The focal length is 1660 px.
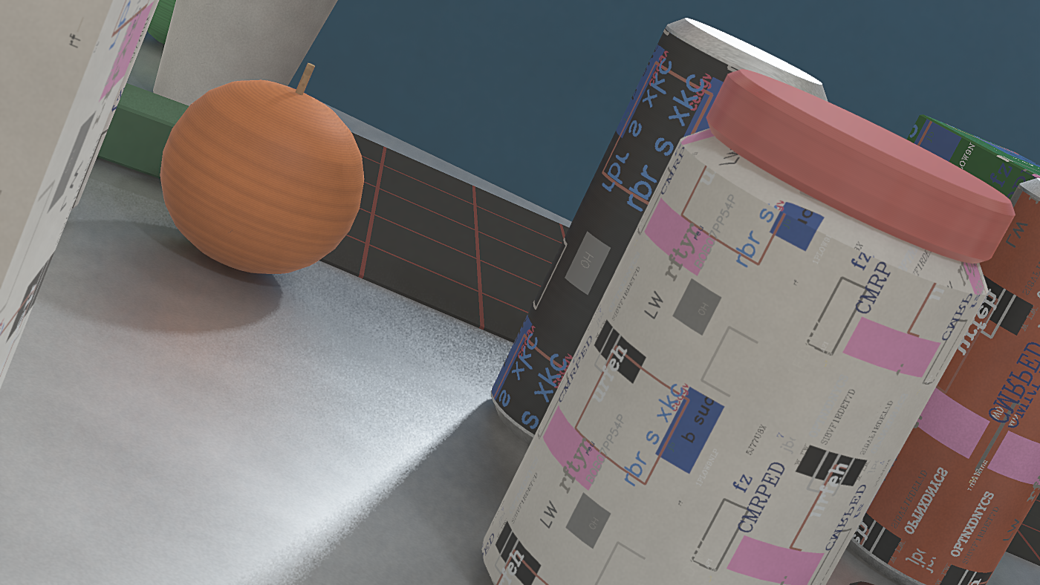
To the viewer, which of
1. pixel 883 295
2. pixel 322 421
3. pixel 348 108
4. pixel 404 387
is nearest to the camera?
pixel 883 295

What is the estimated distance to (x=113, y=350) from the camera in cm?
43.1

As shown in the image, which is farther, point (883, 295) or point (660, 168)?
point (660, 168)

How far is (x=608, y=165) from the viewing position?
492 mm

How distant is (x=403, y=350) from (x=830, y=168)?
0.220 meters

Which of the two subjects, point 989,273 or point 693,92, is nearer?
point 693,92

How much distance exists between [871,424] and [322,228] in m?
0.215

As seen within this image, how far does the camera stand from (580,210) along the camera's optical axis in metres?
0.500

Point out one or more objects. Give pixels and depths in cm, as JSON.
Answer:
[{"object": "jar", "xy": [752, 354], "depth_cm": 35.0}]

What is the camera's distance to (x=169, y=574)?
0.337 meters

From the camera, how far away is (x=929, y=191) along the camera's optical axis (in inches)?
13.50

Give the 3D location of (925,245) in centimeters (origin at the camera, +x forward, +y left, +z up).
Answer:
(34.9, -8.5, 1.0)

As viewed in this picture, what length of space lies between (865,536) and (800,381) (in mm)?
205

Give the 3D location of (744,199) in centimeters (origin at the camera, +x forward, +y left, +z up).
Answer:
(35.0, -4.7, 2.0)

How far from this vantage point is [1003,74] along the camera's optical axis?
1.148 meters

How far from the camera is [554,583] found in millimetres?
373

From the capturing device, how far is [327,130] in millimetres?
517

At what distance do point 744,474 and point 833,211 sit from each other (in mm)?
59
